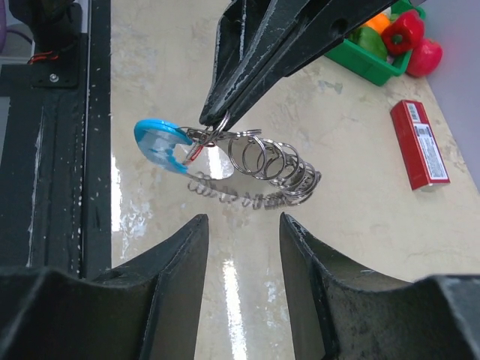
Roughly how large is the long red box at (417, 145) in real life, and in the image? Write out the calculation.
True span ≈ 19.0 cm
Edge pixels: (403, 100), (432, 189)
Span in the image = sqrt((432 - 403)^2 + (189 - 100)^2) = 94 px
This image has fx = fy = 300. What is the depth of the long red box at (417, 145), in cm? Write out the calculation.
Distance from the camera = focal length * true span / span in the image = 300 * 19.0 / 94 = 60.6 cm
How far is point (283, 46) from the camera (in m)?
0.14
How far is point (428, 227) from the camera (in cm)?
54.5
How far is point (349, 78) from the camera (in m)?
0.65
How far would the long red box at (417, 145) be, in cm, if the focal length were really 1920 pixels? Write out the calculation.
Distance from the camera = focal length * true span / span in the image = 1920 * 19.0 / 94 = 388.1 cm
